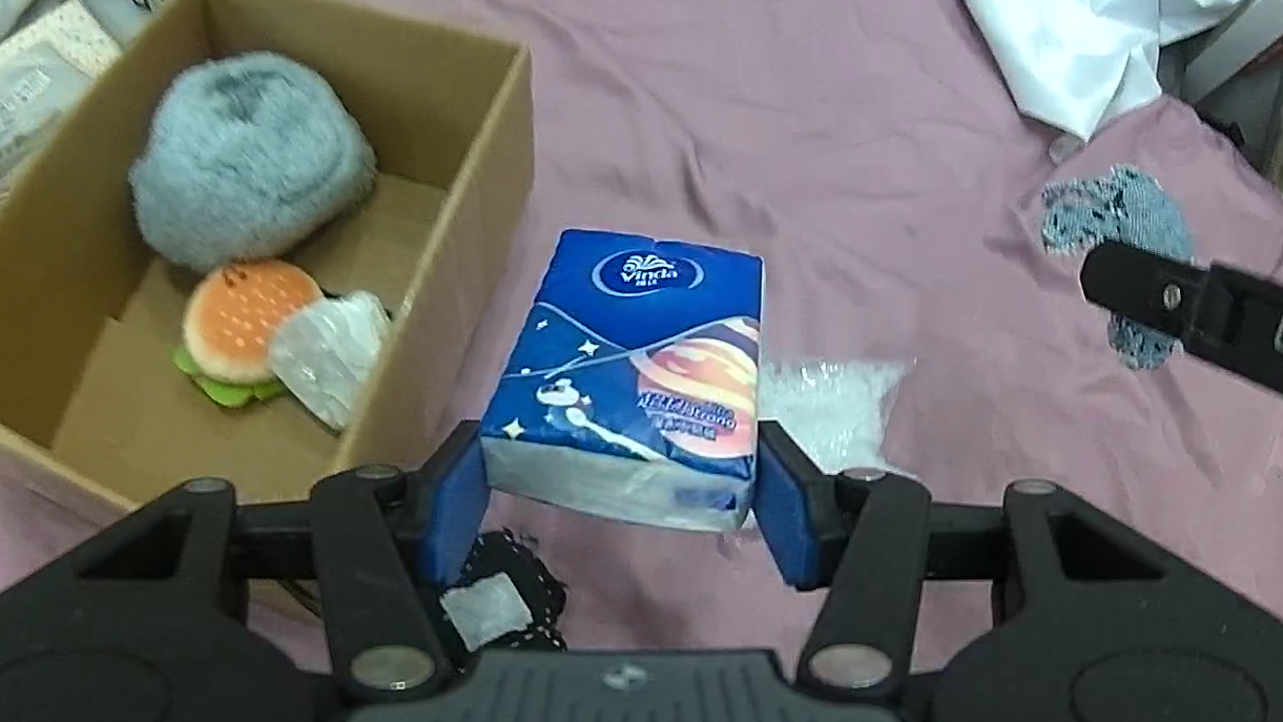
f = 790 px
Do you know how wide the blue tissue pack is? 45 millimeters.
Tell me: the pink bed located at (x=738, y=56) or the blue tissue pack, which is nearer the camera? The blue tissue pack.
